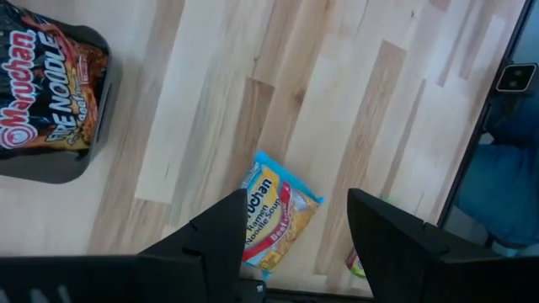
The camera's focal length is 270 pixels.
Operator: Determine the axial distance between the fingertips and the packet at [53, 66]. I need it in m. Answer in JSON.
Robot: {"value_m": 0.141}
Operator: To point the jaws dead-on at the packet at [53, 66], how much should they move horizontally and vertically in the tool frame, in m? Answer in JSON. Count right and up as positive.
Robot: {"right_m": -0.194, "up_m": 0.047}
